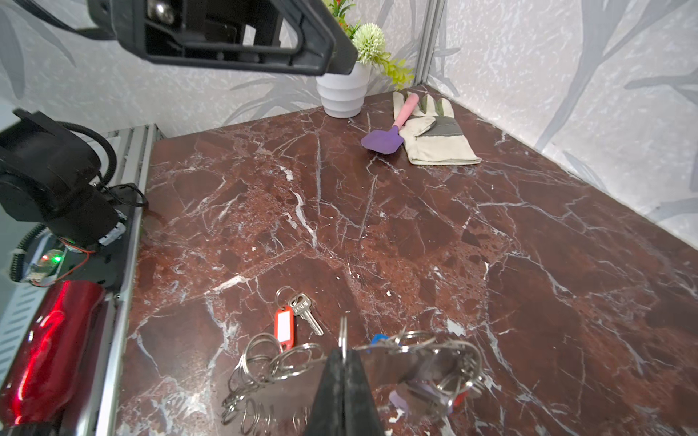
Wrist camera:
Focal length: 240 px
<question>distance camera the white plant pot near (x=342, y=95)
Answer in centimetres. Digits only.</question>
<answer>53.0</answer>
<question>Between the spot at (x=82, y=230) and the purple trowel near (x=381, y=139), what's closest to the camera?</question>
<answer>spot at (x=82, y=230)</answer>
<question>Check: the glove near (x=434, y=132) nearer than 100 cm to camera? Return a boolean.</question>
<answer>True</answer>
<question>How far away from the viewer does the spot at (x=516, y=383) sit, in centimetres? Digits only.</question>
<answer>23.9</answer>
<question>Checking: how far is the spot at (x=551, y=400) from my camera right now, in centimetres? Digits only.</question>
<answer>23.0</answer>
<question>Give the 3D distance separating the glove near (x=434, y=132) and the purple trowel near (x=381, y=139). Answer in centimetres. Digits only.</question>
<answer>12.7</answer>
